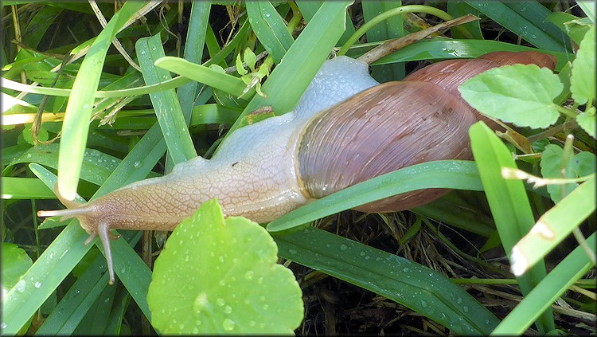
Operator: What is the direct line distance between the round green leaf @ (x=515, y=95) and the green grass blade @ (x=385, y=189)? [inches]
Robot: 1.2 inches.
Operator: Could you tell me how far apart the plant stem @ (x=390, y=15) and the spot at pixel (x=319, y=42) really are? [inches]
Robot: 0.9 inches.
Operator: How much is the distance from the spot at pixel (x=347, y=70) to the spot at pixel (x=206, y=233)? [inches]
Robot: 2.2 inches.
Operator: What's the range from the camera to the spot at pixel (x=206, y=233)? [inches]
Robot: 5.7 inches.
